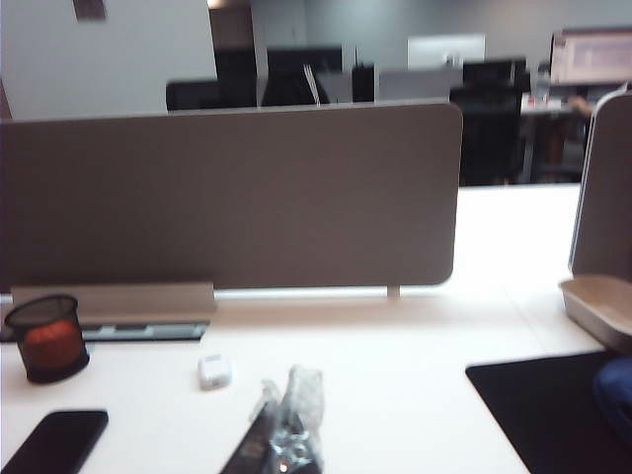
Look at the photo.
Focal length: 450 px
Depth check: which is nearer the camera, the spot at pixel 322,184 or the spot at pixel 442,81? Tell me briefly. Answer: Closer: the spot at pixel 322,184
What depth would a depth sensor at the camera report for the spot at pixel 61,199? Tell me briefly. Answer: 76.8cm or so.
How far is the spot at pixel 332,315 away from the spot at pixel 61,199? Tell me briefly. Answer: About 50.1cm apart.
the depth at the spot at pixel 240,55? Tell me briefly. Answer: Maybe 323.5cm.
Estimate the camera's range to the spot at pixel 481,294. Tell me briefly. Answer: 81.1cm or so.
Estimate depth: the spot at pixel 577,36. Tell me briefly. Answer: Roughly 354.0cm.
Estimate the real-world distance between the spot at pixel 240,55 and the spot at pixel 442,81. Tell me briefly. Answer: ~167.4cm
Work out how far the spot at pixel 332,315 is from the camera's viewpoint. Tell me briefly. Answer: Somewhere near 76.8cm.
